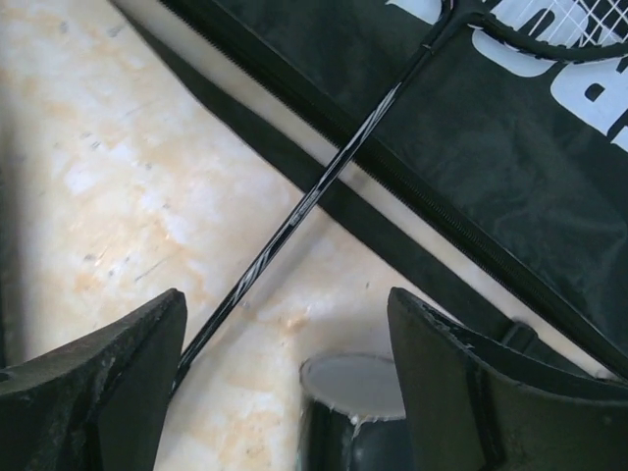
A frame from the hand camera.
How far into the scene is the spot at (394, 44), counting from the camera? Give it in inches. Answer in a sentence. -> From the lens, the spot at (394, 44) is about 8.4 in away.
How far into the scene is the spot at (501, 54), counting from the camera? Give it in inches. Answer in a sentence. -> From the lens, the spot at (501, 54) is about 8.3 in away.
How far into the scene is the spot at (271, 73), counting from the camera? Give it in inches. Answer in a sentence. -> From the lens, the spot at (271, 73) is about 8.3 in away.
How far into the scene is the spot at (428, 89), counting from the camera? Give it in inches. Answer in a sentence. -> From the lens, the spot at (428, 89) is about 8.4 in away.
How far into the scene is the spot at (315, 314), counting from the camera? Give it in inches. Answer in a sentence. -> From the lens, the spot at (315, 314) is about 9.3 in away.
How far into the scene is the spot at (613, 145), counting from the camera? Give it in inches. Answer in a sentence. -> From the lens, the spot at (613, 145) is about 8.8 in away.
